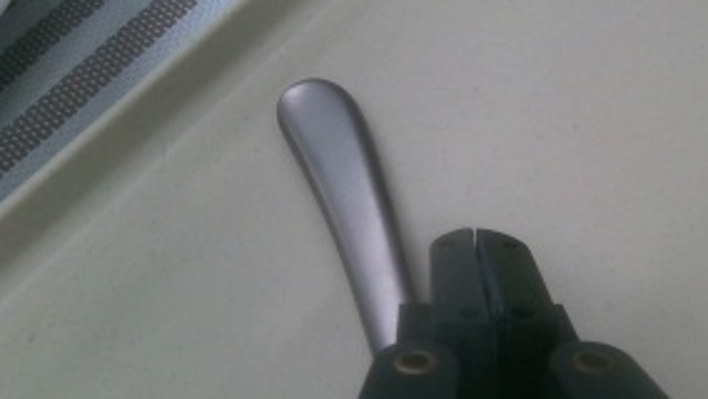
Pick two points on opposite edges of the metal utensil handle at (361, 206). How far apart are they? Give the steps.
Real size ≈ 1.4 cm
Endpoints: (326, 221), (386, 197)
Size in the image = sqrt((386 - 326)^2 + (221 - 197)^2) = 65 px
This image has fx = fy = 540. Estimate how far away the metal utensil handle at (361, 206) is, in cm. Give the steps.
Depth = focal length * real size / size in the image = 540 * 1.4 / 65 = 11.6 cm
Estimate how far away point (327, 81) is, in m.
0.135
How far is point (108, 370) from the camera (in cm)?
11.4
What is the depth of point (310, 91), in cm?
13.2
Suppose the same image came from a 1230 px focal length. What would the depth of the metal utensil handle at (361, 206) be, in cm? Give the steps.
Depth = focal length * real size / size in the image = 1230 * 1.4 / 65 = 26.5 cm
